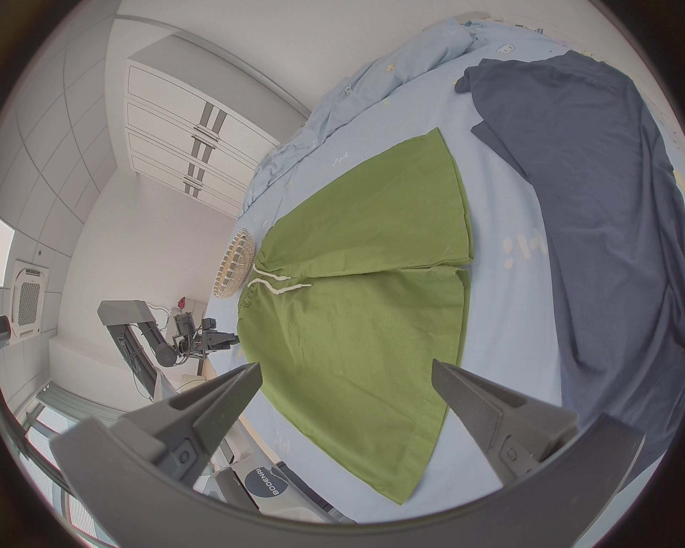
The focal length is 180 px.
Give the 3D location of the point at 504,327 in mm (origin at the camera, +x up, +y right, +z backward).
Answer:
(-45, 140, -124)

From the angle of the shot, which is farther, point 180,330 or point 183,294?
point 183,294

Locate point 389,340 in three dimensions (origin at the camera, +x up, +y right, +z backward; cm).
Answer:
(-7.1, 5.0, -18.7)

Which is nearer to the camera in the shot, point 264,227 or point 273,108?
point 264,227

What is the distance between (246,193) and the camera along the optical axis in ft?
3.71

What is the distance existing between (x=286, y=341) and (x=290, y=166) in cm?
75.1

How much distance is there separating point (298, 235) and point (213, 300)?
0.95 meters

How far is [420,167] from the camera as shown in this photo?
0.24 m

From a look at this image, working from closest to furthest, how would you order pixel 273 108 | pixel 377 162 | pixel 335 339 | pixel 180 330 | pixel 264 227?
pixel 335 339 → pixel 377 162 → pixel 180 330 → pixel 264 227 → pixel 273 108

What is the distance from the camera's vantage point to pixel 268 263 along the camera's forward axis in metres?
0.43

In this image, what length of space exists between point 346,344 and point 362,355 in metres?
0.03

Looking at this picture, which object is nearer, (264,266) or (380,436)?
(380,436)

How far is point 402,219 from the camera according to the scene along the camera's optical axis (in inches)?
8.86

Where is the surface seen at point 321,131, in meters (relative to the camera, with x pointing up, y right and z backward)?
(0.519, -0.075, -0.569)

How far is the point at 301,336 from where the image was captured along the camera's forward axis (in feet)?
0.91

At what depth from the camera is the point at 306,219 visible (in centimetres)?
35.9

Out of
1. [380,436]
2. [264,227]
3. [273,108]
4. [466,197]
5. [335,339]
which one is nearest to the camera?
[380,436]

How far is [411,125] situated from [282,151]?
682mm

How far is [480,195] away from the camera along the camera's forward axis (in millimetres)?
171

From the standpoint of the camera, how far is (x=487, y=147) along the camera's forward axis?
17.5 cm

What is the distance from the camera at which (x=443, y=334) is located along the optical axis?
0.15 meters

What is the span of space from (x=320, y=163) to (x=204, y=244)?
3.00 meters

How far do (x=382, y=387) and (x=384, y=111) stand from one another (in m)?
0.58
